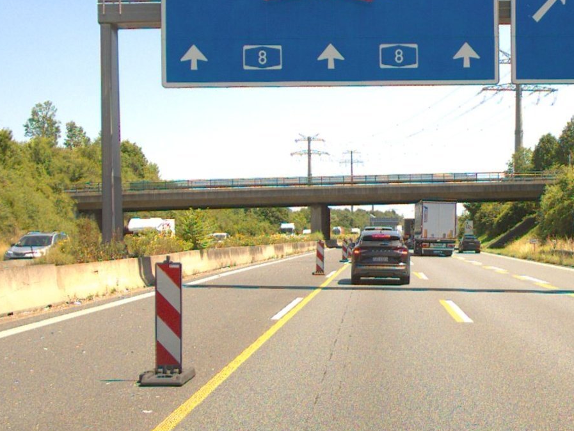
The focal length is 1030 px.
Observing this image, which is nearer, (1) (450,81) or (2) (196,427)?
(2) (196,427)

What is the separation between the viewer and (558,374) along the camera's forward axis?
11211 millimetres

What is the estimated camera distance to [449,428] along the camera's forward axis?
8.11 metres

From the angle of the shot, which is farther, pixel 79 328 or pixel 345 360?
pixel 79 328

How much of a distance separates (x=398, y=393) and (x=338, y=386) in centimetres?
71

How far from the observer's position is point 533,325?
17.7 m

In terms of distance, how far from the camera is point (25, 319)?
1839 cm

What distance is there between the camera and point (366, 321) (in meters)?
18.3

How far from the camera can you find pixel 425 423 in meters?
8.31

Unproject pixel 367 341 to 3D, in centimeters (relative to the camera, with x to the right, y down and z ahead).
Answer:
(115, 172, 1475)

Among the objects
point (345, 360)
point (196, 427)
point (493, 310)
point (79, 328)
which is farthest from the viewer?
point (493, 310)

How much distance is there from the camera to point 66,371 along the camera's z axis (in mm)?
11766

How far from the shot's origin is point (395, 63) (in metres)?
28.5

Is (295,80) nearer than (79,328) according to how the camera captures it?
No

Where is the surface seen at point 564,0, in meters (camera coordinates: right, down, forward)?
(7.68, -5.69, 28.07)

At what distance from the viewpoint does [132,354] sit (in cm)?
1346

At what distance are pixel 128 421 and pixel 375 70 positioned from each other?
20.9 meters

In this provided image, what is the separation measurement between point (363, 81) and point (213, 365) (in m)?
17.4

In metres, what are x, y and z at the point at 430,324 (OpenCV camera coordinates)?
(2.45, 1.78, 17.56)

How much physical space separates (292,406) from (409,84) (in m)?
20.2

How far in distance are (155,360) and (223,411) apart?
200 centimetres

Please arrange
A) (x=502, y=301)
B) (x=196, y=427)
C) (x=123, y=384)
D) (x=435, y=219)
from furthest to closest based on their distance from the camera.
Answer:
1. (x=435, y=219)
2. (x=502, y=301)
3. (x=123, y=384)
4. (x=196, y=427)

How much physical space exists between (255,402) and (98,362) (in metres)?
3.61
